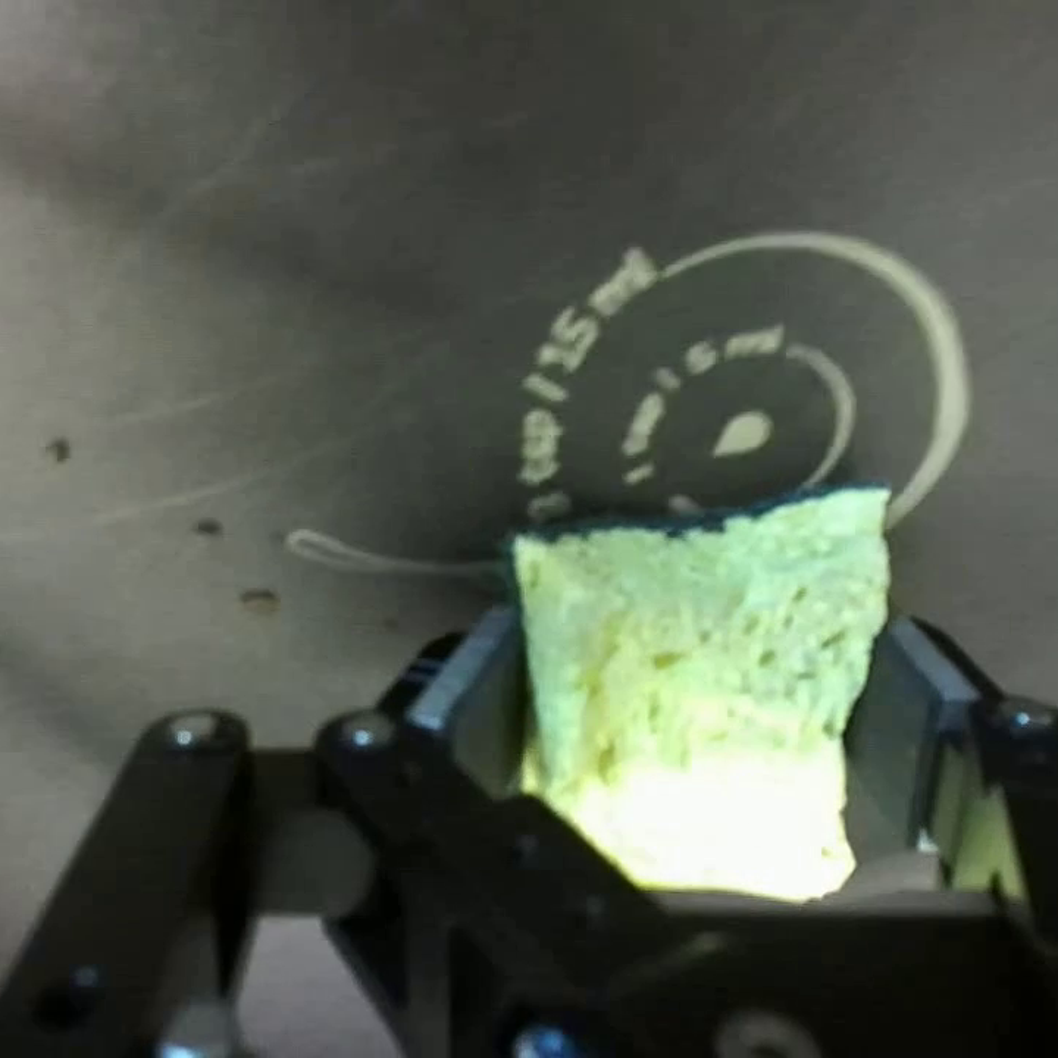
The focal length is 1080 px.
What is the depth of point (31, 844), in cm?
18.8
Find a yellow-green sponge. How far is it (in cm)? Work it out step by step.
Location: (711, 648)
Edges: (532, 707), (860, 692)
Size in the image = sqrt((860 - 532)**2 + (707 - 692)**2) = 328 px
Physical size ~ 4.6 cm
Distance from the camera = focal length * physical size / size in the image = 1080 * 4.6 / 328 = 15.1 cm
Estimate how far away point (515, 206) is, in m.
0.125
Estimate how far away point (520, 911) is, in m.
0.084
